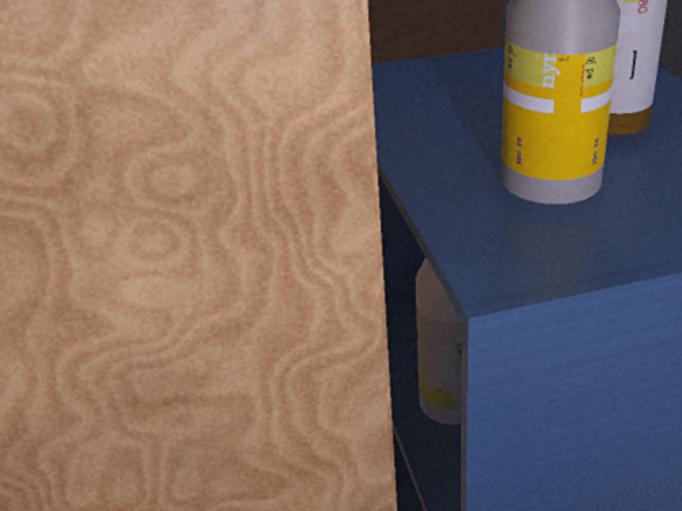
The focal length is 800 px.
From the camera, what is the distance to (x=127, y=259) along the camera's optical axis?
36.8 cm

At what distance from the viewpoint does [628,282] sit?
1.192 ft

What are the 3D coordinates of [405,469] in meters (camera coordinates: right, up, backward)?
(0.069, -0.226, -0.849)

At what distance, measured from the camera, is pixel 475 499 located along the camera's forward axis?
420mm

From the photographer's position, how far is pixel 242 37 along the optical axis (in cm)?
32.5

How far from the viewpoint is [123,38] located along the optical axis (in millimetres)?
317

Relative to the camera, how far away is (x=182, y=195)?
0.357 m

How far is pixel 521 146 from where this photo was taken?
1.377ft

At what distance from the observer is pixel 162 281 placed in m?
0.378

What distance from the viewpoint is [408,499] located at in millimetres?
817

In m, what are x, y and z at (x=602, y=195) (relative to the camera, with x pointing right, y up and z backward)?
(0.145, 0.033, -0.432)

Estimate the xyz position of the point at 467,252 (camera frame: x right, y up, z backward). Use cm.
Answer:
(6.3, 0.1, -39.6)
